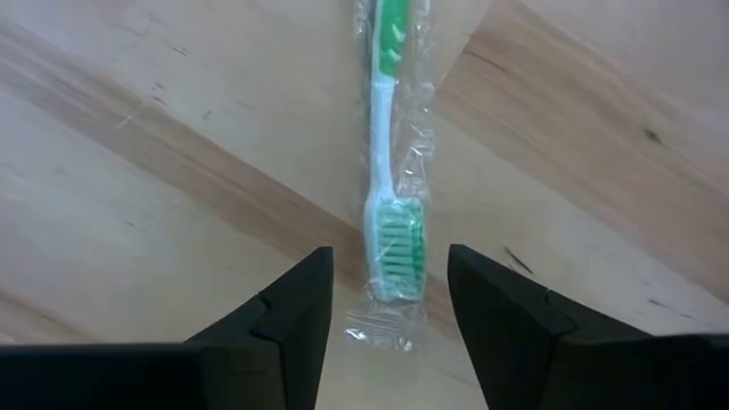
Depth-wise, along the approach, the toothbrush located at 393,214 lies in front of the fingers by 0.7 cm.
